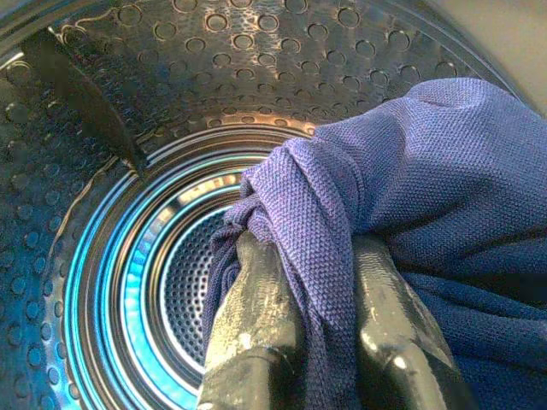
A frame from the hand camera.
Prompt: which one closer to camera, the spot at x=535, y=220 or the shiny metal drum at x=112, y=214?
Response: The spot at x=535, y=220

Prompt: Who's farther from the camera here, the spot at x=98, y=366 or the spot at x=95, y=90?
Response: The spot at x=98, y=366

Prompt: Tell me the distance between the shiny metal drum at x=112, y=214 and the spot at x=98, y=366.
Response: About 23.7 centimeters

Prompt: What's the camera's distance to the spot at x=514, y=213?
Response: About 7.6 centimeters

Prompt: Can you measure the spot at x=535, y=220 to the spot at x=514, y=213?
Response: About 0.5 centimeters

